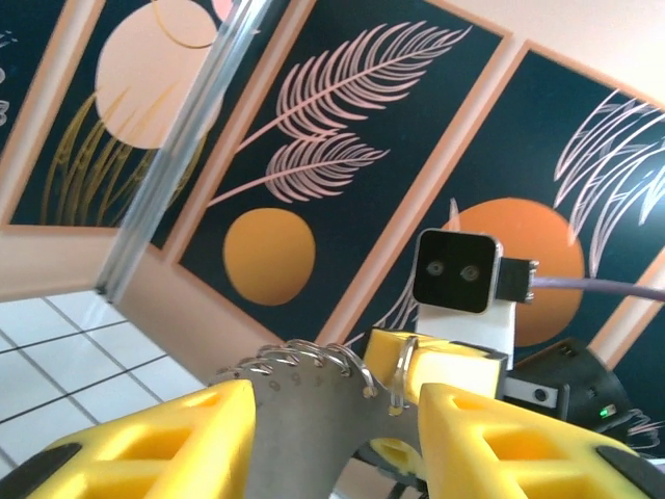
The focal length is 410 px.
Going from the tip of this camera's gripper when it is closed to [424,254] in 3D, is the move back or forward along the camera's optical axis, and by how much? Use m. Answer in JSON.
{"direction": "forward", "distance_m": 0.130}

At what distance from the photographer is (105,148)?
64.9cm

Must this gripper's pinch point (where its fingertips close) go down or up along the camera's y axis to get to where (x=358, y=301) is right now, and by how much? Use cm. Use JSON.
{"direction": "down", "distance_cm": 5.1}

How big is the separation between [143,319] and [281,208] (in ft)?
1.212

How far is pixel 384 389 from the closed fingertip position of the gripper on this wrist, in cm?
4.1

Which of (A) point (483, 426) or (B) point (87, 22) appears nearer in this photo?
(A) point (483, 426)

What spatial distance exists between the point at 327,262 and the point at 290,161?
7.45 inches

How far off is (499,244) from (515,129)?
19.13 inches

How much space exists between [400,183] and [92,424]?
1.797 ft

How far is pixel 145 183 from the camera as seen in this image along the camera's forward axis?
30.29 inches

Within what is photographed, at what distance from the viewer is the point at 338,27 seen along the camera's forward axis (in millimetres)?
687

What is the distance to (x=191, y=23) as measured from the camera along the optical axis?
2.138ft

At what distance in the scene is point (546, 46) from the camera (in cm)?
59.9

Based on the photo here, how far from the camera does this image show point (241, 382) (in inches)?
3.44

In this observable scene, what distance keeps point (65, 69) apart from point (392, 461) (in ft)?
1.997

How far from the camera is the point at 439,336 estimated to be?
0.718 feet

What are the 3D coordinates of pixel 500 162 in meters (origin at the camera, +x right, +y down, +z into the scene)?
(0.260, -0.136, 0.626)

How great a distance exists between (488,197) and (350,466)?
1.628 ft

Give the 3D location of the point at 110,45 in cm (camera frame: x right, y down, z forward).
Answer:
(-30.2, -28.4, 55.9)

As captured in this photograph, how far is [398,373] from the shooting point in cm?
13.2

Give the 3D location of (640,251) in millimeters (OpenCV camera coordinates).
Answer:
(441, -1, 579)

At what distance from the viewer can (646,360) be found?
58.3 centimetres

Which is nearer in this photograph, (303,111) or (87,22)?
(87,22)

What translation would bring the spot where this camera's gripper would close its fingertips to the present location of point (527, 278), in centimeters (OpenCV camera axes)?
(10.0, -2.1, 11.6)

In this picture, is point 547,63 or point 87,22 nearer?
point 87,22

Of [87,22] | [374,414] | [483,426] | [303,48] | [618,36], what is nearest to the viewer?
[483,426]

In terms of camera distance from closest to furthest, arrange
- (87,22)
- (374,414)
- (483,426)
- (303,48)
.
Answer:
(483,426), (374,414), (87,22), (303,48)
